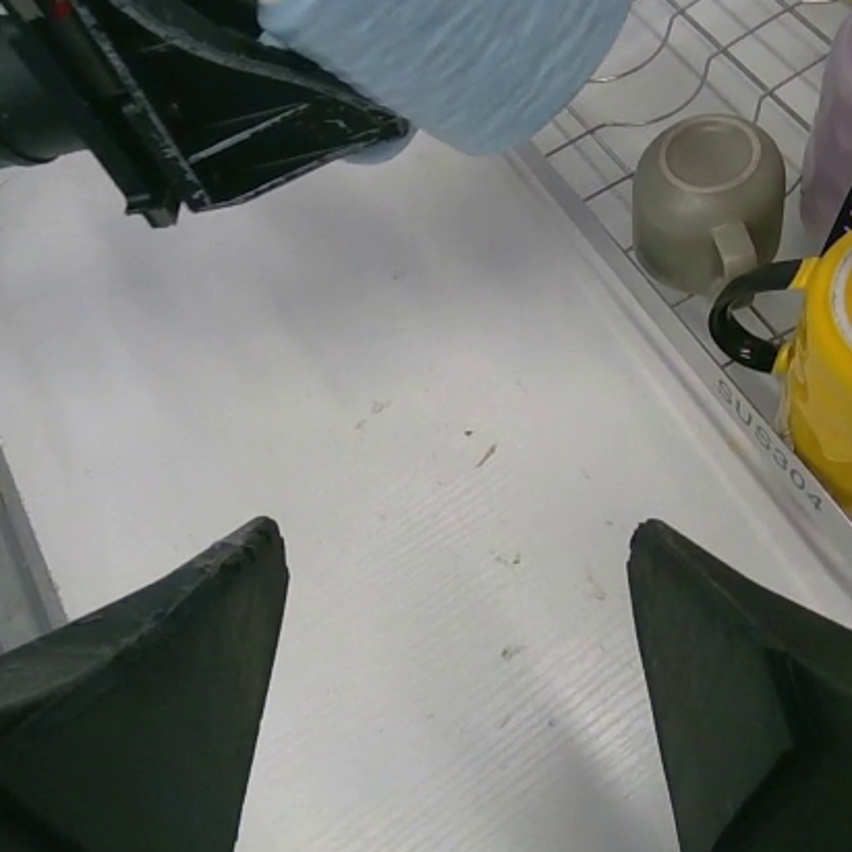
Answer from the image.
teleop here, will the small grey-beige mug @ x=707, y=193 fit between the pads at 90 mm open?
Yes.
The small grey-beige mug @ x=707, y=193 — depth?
About 31.8 cm.
